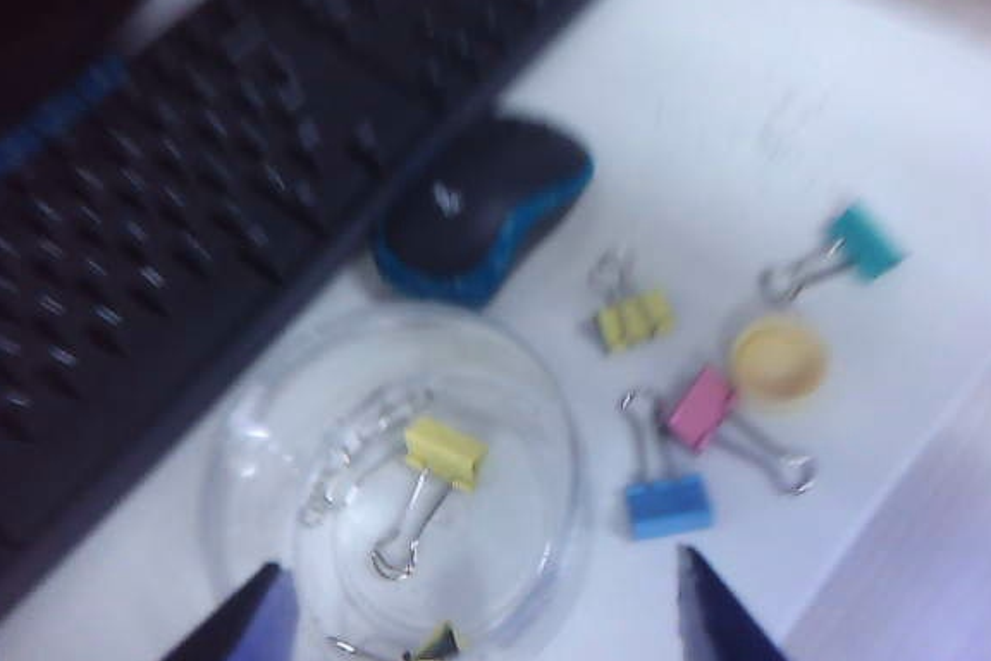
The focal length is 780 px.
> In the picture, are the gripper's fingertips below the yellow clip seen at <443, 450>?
Yes
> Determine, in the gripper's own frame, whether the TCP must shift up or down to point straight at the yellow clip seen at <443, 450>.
Down
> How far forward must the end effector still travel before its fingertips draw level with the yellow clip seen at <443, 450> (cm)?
13 cm
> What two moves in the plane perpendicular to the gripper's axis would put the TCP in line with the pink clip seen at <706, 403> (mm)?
Right: 57 mm / down: 89 mm
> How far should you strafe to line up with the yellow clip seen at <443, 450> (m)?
Left: 0.03 m
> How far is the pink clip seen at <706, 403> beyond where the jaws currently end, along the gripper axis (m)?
0.14 m
